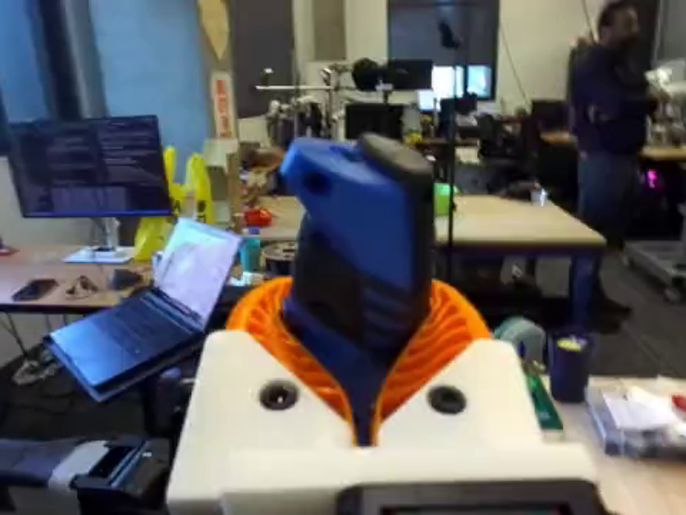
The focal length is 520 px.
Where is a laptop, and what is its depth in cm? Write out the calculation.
Location: (137, 336)
Edges: (80, 382), (240, 240)
Span in the image = sqrt((240 - 80)**2 + (382 - 240)**2) = 214 px
Physical span ~ 42.1 cm
Depth = focal length * physical span / span in the image = 520 * 42.1 / 214 = 102.3 cm
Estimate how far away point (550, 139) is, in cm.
590.8
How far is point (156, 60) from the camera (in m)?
3.077
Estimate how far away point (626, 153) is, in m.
2.714
